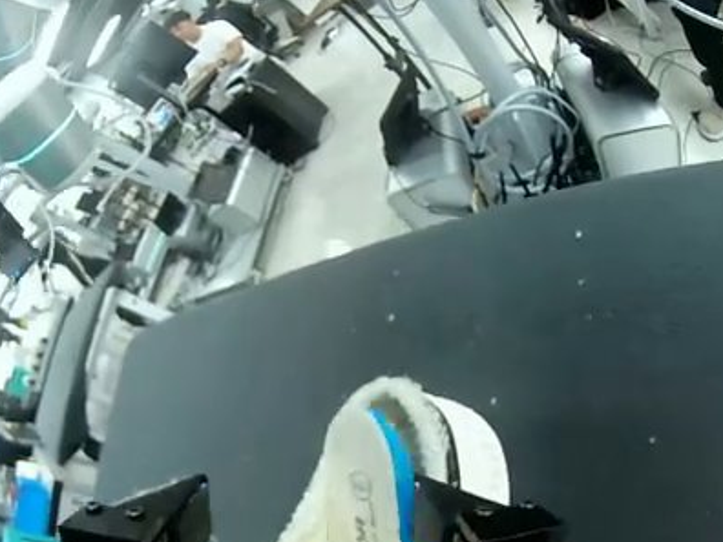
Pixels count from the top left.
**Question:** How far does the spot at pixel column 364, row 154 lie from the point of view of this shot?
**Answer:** 1.773 m

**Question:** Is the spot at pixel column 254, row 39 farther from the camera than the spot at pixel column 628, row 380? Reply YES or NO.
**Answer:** YES

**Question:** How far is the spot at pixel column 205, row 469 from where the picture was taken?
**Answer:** 0.289 m

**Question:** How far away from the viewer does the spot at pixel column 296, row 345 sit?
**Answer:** 0.291 m

